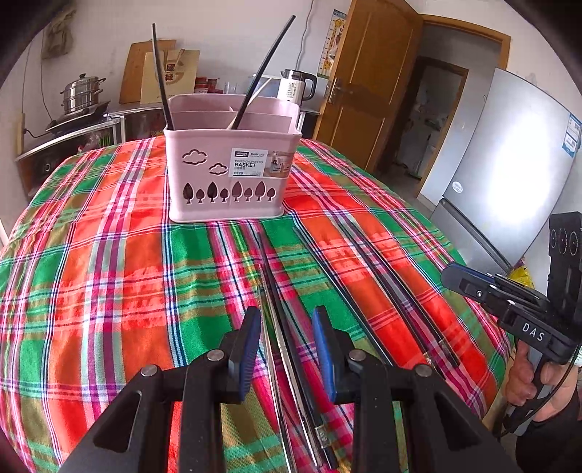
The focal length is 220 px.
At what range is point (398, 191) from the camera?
257.0 cm

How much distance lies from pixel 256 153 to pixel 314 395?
0.23 meters

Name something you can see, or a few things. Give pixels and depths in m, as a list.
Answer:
- pink basket (226, 175): 0.224 m
- silver chopstick (284, 353): 0.159 m
- dark chopstick (286, 330): 0.174 m
- plaid bench (109, 291): 0.152 m

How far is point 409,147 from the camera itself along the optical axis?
10.051 feet

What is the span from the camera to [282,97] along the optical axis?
1032mm

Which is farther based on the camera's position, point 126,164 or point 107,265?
point 126,164

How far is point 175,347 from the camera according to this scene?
5.55 inches

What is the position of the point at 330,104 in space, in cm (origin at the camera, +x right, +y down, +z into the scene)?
(25.9, -93.5, 114.6)

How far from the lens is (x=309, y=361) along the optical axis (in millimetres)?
159

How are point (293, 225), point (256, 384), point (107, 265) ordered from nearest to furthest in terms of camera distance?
point (256, 384) → point (107, 265) → point (293, 225)

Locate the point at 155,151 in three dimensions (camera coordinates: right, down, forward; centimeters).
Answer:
(-27.6, -21.4, 37.0)

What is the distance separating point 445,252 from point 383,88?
159.5 centimetres

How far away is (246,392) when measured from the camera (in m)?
0.07

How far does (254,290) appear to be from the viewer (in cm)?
19.5

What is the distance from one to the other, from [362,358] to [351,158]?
70.43 inches

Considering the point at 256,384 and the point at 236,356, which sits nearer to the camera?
the point at 236,356

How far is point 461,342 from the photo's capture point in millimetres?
191

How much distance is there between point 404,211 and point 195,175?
36.0cm
